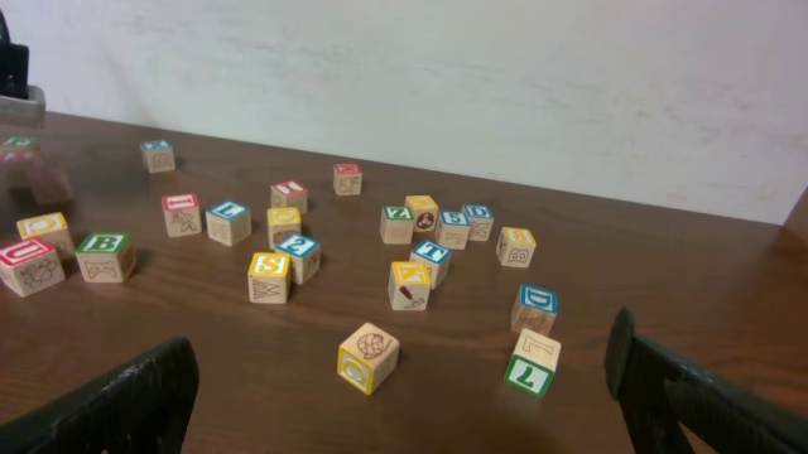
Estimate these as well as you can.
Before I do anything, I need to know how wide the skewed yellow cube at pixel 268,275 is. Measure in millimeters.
31 mm
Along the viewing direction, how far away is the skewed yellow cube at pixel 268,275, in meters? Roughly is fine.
0.32 m
